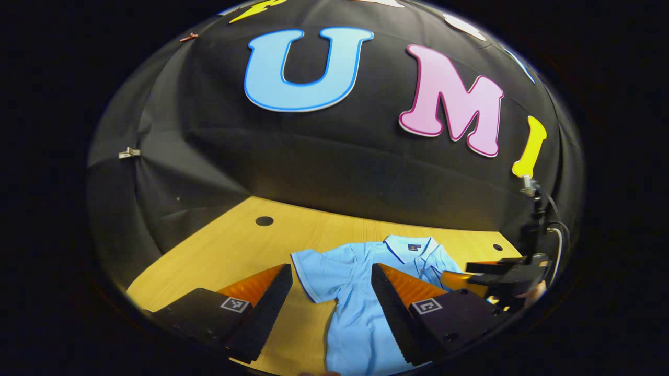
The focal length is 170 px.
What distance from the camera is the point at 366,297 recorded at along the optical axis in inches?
9.33

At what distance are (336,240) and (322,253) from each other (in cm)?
6.1

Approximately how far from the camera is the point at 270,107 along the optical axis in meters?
0.33

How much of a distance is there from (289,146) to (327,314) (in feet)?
1.35

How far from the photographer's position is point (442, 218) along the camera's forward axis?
0.48 m

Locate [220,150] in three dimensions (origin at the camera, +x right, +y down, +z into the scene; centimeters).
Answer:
(-34.4, -13.8, 39.6)

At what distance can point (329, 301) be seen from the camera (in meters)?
0.23

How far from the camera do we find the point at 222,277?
0.22 meters

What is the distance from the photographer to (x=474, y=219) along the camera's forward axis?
462 mm

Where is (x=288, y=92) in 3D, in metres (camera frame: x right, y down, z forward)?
(-0.110, -0.252, 0.306)

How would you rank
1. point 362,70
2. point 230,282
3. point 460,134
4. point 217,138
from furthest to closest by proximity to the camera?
point 217,138
point 460,134
point 362,70
point 230,282

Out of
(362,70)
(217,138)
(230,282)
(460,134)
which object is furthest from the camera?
(217,138)

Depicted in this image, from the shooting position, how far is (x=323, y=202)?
0.51 m

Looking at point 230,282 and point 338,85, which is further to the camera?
point 338,85

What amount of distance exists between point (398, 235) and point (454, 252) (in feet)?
0.64

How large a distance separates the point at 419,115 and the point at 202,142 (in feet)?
2.00

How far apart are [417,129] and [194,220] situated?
0.76m

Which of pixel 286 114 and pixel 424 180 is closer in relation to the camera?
pixel 286 114

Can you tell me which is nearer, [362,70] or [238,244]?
[362,70]

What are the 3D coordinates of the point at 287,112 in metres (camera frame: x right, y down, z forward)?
(-0.115, -0.205, 0.333)

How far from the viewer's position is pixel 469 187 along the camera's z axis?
39.9 cm

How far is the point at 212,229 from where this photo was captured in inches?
13.43

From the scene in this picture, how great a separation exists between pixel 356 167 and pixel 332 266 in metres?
0.27
